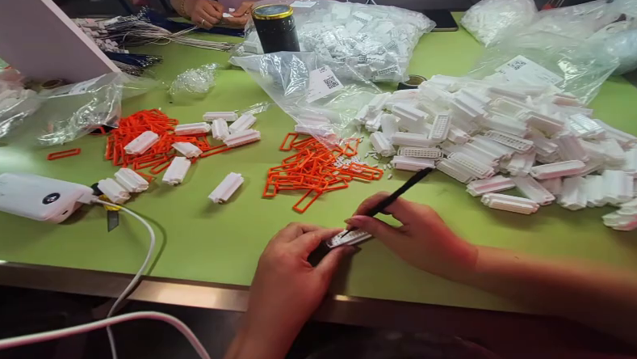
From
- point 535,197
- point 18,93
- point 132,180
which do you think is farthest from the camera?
point 18,93

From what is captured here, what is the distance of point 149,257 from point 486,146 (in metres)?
0.46

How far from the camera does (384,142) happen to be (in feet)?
1.23

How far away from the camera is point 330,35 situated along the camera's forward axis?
466 mm

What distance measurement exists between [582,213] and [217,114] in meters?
0.55

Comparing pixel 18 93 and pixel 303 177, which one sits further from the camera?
pixel 18 93

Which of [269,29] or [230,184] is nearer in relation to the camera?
[230,184]

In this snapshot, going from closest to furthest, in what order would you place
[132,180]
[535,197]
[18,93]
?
[535,197] < [132,180] < [18,93]

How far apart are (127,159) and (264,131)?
22.2cm

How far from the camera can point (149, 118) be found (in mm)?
474

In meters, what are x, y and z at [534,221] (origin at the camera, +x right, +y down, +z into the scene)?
(0.257, 0.065, 0.312)

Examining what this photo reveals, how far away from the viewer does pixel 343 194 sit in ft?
1.17

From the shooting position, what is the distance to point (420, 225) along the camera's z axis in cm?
24.0

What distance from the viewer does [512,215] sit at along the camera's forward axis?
12.60 inches

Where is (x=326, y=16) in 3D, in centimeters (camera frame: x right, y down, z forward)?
(1.7, -46.5, 53.2)

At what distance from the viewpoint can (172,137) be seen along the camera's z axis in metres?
0.44

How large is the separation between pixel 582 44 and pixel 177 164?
0.76 meters

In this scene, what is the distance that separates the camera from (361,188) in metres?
0.36

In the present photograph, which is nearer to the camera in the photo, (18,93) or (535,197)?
(535,197)

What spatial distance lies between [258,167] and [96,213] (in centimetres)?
23.2

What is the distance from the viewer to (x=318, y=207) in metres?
0.35

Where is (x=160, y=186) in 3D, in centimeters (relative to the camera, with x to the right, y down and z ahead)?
(-22.7, 1.2, 38.9)

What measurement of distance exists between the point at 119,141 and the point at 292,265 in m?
0.41
